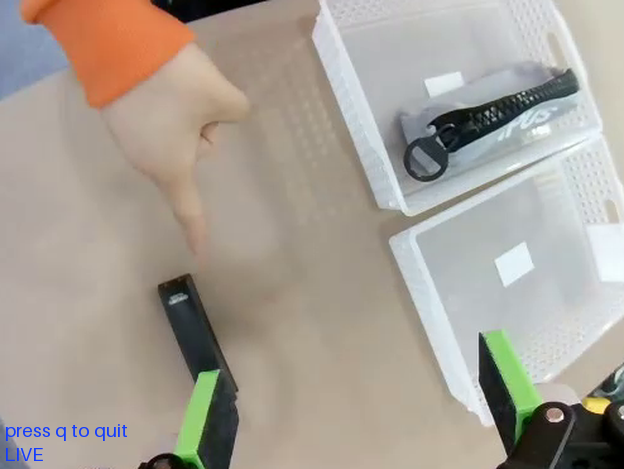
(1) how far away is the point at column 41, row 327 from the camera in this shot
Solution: approximately 13.8in
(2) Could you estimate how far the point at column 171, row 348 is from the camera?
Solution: approximately 15.6in
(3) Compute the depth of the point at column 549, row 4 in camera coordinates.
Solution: approximately 18.8in
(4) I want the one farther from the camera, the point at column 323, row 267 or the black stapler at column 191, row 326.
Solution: the point at column 323, row 267
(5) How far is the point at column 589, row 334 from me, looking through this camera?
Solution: approximately 19.3in
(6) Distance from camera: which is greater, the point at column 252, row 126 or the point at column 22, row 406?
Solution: the point at column 252, row 126
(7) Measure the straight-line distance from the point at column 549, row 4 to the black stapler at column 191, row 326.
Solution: approximately 21.9in
